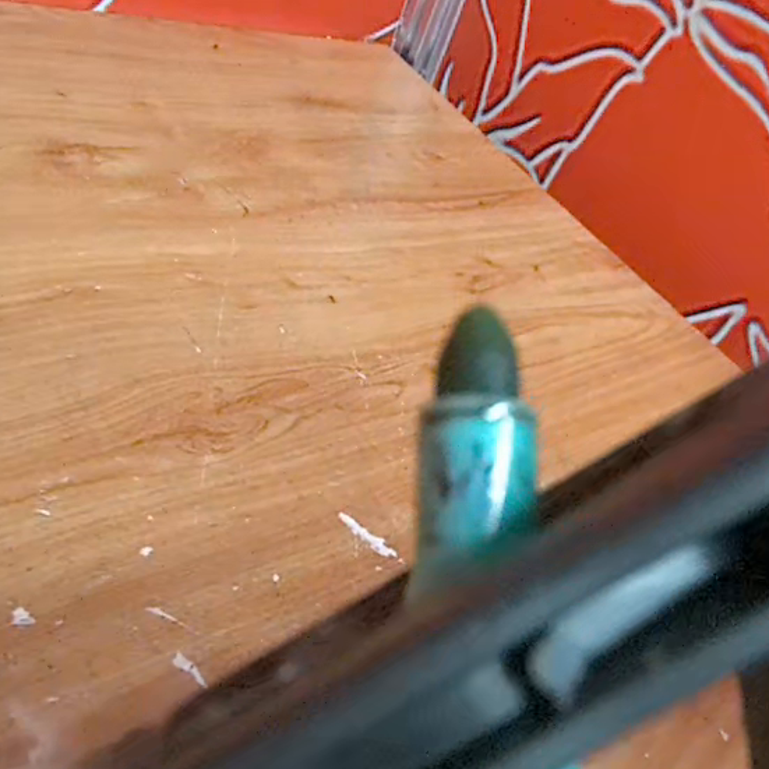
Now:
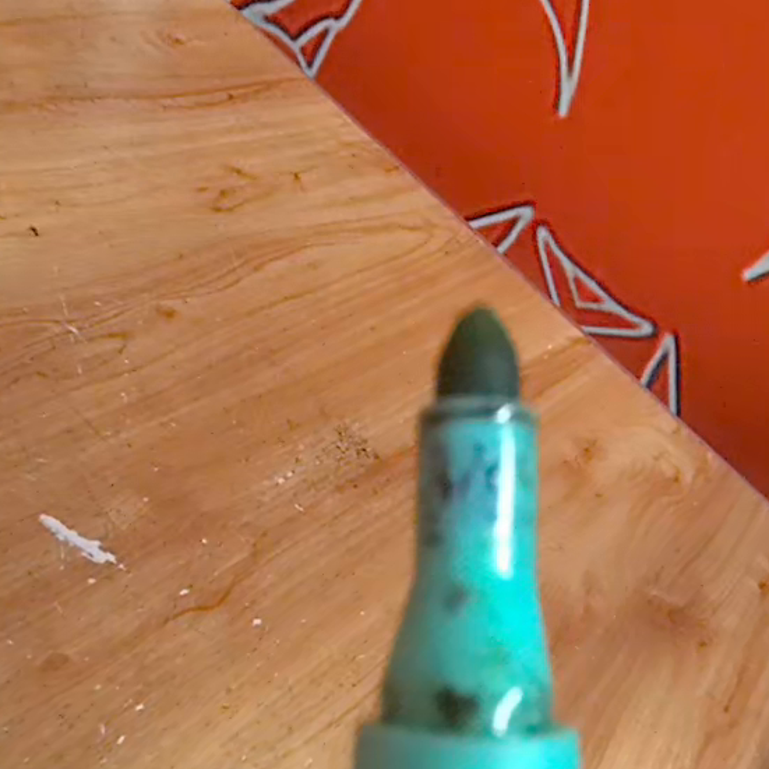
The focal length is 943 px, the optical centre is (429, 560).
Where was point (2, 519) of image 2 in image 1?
[312, 513]
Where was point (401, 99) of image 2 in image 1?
[625, 210]
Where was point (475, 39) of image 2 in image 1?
[699, 156]
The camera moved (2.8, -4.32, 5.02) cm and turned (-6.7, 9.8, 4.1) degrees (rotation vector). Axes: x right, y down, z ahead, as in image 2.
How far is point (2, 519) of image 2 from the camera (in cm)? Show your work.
In image 1: (312, 513)
Lens distortion: small
Without the rotation = (312, 513) rotated by (6.7, -9.8, -4.1) degrees = (133, 412)
Parallax in x = 133 - 2 = 131 px
Pixels from centre = 133 - 429 = -296 px
Depth = (focal length * move right - pixels from centre * move ahead) / parallax = (943 * 2.8 - (-296) * 5.02) / 131 = (2640.4 - (-1485.92)) / 131 = 4126.32 / 131 = 31.5 cm
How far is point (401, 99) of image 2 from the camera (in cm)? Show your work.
In image 1: (625, 210)
Lens distortion: small, but non-square pixels can throw off triangulation
Depth by eye ~ 69.7 cm
